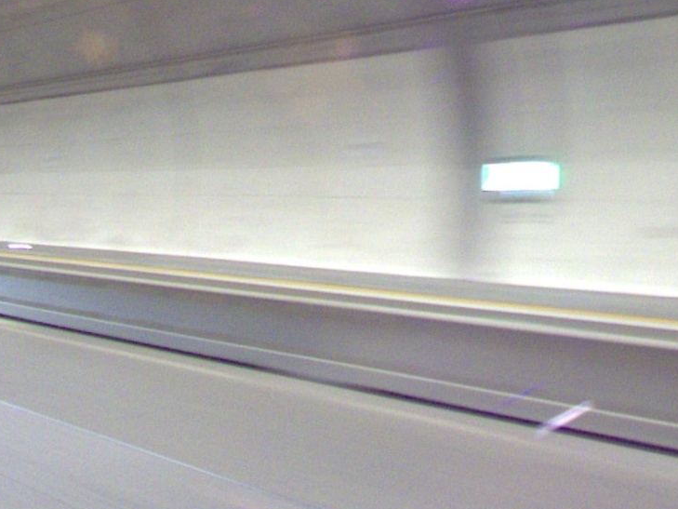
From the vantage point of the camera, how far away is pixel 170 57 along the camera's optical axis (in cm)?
1596

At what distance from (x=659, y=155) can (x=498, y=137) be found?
223 cm

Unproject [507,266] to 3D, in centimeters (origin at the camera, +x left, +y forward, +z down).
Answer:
(-207, 1129, 15)

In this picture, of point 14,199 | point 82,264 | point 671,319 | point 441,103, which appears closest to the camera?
point 671,319

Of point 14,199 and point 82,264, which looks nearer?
point 82,264

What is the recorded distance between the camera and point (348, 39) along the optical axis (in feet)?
41.7

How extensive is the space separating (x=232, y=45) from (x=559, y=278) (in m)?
6.77

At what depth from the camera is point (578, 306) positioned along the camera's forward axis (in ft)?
32.3

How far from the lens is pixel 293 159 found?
14.4 meters

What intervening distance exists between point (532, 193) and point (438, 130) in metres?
1.73

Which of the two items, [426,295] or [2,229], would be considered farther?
[2,229]

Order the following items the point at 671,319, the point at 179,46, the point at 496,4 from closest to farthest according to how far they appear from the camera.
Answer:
the point at 671,319, the point at 496,4, the point at 179,46

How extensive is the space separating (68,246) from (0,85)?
160 inches

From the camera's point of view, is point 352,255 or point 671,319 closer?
point 671,319

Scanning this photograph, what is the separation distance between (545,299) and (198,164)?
770 cm

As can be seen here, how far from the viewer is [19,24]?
18.5 m

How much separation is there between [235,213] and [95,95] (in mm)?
4650

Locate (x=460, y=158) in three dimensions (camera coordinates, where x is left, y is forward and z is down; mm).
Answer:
(-1596, 11892, -1197)

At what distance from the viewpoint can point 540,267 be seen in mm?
10920

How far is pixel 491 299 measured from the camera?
1076 cm

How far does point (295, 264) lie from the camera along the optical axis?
14.2 metres

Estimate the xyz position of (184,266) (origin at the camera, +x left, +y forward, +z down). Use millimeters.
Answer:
(2544, 16113, 167)

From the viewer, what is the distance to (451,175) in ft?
39.6
